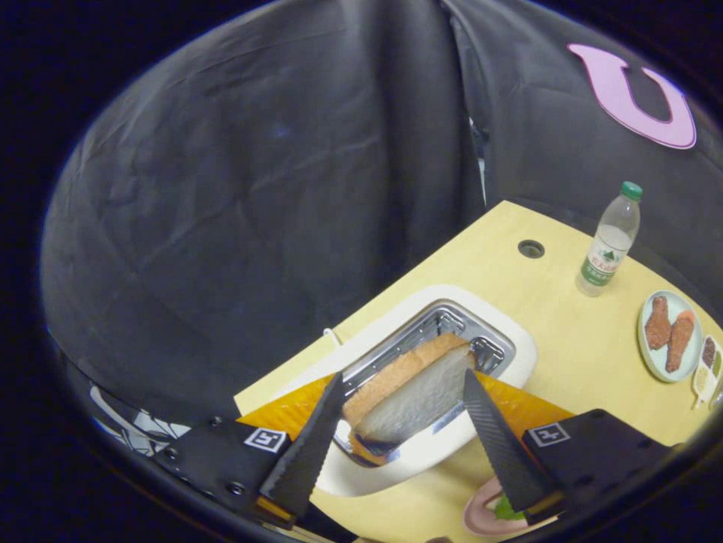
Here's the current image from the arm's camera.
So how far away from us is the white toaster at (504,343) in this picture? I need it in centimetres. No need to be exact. Approximately 14 centimetres.
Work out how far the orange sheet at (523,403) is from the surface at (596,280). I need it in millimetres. Approximately 337 millimetres.
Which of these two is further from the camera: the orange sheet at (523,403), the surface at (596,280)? The surface at (596,280).
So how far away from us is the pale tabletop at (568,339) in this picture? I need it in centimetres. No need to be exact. Approximately 25 centimetres.
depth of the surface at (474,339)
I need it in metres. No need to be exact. Approximately 0.16 metres.
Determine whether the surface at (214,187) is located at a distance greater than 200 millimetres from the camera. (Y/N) Y.
